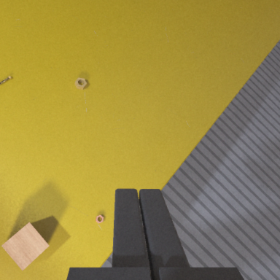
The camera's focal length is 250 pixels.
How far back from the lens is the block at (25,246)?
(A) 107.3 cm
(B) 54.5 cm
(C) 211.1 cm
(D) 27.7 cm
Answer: D
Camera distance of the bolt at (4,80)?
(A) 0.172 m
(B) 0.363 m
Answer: B
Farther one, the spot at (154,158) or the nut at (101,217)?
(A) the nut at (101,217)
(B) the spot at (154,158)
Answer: B
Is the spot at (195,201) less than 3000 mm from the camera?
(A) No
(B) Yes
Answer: B
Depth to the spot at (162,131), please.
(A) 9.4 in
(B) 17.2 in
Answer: B
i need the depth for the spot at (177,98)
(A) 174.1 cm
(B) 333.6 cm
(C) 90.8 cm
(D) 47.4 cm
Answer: D
